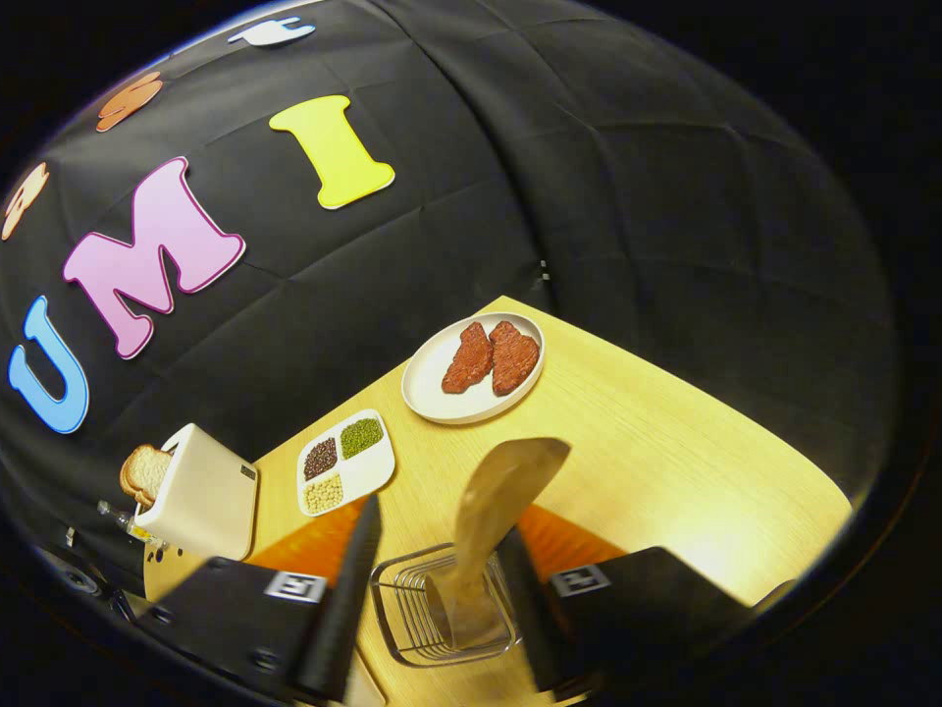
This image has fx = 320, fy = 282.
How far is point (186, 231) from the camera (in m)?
0.397
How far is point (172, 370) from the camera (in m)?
0.465
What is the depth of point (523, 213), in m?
0.695
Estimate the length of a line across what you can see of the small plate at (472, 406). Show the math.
Actual size ≈ 19.9 cm
Edges: (405, 399), (544, 339)
Size in pixels = √((544 − 405)² + (399 − 339)²) = 151 px
